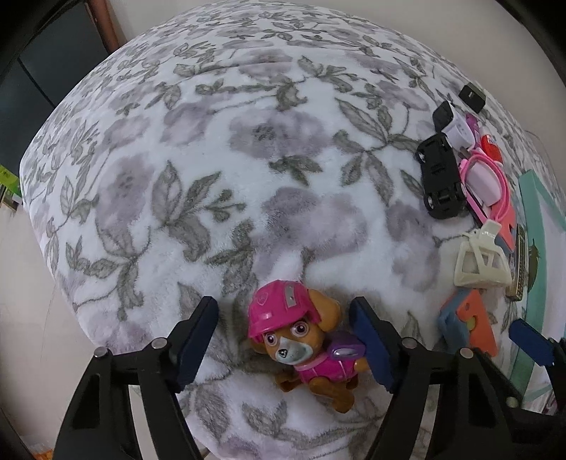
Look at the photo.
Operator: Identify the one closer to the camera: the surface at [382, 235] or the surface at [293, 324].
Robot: the surface at [293, 324]
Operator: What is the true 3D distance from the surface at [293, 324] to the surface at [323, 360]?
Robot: 2.6 centimeters
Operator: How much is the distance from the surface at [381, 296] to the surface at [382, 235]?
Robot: 4.0 centimeters
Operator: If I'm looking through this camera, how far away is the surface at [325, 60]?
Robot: 18.8 centimeters
